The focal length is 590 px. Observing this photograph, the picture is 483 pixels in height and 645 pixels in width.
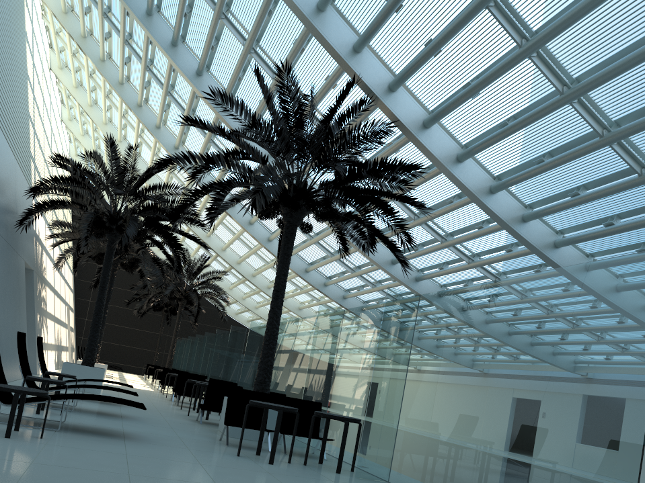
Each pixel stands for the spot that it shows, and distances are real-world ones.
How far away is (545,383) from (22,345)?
27.4ft

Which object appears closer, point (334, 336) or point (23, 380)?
point (23, 380)

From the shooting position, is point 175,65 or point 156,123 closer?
point 175,65

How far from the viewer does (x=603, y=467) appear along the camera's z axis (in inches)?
176

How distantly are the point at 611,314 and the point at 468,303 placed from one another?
2.21 metres

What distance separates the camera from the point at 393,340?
26.2ft

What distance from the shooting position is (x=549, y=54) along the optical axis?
31.4 feet

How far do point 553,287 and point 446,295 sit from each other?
77.2 inches

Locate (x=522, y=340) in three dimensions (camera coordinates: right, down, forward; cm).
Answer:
(204, 100, 589)

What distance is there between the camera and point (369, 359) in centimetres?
924

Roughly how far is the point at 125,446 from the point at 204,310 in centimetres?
3435

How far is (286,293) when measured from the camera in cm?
2958

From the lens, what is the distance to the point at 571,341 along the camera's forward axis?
5262 millimetres

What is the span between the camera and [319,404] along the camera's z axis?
382 inches

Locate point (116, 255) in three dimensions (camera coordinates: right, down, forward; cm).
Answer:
(-733, 51, 2105)

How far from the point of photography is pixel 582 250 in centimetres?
1305

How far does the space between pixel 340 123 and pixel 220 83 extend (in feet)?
22.2

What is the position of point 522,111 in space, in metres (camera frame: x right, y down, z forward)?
(3.47, -2.20, 10.79)

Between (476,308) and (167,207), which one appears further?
(167,207)

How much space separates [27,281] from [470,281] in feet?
44.5

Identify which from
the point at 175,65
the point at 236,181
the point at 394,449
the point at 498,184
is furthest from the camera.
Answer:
the point at 175,65

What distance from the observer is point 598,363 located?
489 cm

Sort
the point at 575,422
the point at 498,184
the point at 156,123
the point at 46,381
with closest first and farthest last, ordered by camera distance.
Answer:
the point at 575,422, the point at 46,381, the point at 498,184, the point at 156,123
